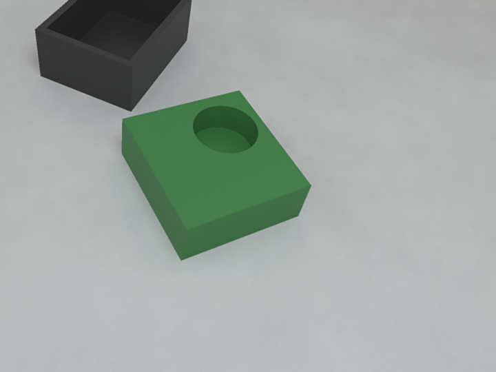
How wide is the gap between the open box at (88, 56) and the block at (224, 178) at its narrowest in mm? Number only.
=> 31
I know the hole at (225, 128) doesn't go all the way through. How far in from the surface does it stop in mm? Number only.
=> 18
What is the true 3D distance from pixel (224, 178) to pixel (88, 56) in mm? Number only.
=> 118
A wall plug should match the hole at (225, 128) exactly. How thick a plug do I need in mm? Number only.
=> 38
